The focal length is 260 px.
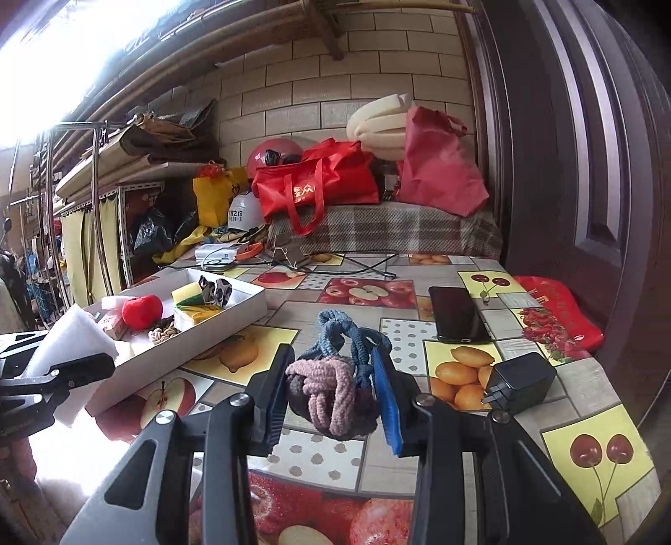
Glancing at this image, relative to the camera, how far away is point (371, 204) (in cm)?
78.4

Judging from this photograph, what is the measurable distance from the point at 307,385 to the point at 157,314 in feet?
1.116

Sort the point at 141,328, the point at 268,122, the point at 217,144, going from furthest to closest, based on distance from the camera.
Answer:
the point at 217,144
the point at 268,122
the point at 141,328

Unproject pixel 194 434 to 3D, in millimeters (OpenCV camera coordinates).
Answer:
(-44, 48, 64)

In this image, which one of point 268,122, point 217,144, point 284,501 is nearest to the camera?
point 284,501

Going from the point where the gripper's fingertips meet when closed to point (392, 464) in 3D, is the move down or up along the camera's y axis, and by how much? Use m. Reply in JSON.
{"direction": "down", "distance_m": 0.094}

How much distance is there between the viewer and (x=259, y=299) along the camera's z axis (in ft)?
1.181

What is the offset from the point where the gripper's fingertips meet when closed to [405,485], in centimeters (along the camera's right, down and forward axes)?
(4.9, 10.1, 0.3)

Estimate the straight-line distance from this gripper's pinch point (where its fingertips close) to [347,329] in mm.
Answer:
15

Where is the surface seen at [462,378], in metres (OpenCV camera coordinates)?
(0.136, 0.098, 0.233)

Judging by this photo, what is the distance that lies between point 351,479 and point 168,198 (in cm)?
135.9

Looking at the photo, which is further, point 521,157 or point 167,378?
point 521,157

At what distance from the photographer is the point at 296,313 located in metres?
0.384

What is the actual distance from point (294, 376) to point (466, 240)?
2.254ft

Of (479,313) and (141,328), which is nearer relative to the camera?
(141,328)

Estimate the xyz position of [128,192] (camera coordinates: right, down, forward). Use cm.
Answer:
(-95.2, -42.9, 87.3)

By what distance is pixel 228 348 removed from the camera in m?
0.295

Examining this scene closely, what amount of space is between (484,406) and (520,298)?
0.280 m

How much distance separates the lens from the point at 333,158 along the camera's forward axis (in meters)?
0.716

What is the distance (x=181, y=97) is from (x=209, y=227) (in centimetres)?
94.1

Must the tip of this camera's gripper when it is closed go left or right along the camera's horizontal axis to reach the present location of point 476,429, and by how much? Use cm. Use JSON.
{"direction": "right", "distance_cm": 4.5}

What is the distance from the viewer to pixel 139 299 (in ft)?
1.000

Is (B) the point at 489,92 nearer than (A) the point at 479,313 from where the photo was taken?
No

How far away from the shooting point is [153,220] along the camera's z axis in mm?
942

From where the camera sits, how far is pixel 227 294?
393mm

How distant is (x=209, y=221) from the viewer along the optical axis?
978 mm

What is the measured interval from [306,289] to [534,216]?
2.254 ft
